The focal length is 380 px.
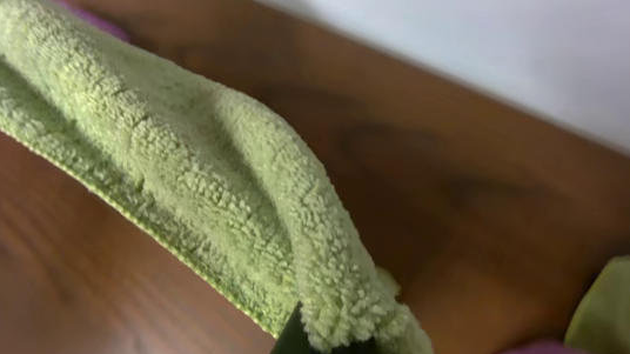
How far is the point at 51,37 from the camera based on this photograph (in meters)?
0.12

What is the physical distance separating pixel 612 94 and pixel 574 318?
185 mm

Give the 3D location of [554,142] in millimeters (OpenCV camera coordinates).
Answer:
(214, -30, 333)

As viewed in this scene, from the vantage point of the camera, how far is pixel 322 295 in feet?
0.25

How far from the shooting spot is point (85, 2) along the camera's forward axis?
1.450 feet

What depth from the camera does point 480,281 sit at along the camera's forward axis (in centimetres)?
29.4

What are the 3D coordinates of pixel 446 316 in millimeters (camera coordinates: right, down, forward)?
(100, 107, 286)

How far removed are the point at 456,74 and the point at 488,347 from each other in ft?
0.80

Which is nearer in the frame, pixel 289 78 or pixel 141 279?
pixel 141 279

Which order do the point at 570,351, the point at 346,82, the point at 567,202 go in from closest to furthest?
the point at 570,351
the point at 567,202
the point at 346,82

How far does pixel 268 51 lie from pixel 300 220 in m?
0.34

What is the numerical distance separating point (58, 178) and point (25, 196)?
32 mm

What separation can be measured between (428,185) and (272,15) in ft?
0.81

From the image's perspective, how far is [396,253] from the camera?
1.009 ft

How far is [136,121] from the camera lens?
4.42 inches

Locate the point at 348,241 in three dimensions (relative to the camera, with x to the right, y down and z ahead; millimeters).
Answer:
(7, 14, 84)

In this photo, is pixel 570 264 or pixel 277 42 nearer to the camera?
pixel 570 264

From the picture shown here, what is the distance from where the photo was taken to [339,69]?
0.38 meters

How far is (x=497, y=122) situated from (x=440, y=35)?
0.10 meters

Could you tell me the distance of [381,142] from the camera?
0.35m

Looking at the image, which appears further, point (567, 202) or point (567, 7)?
point (567, 202)

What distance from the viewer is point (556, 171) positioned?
323 millimetres

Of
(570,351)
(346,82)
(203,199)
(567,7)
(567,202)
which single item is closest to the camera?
(203,199)
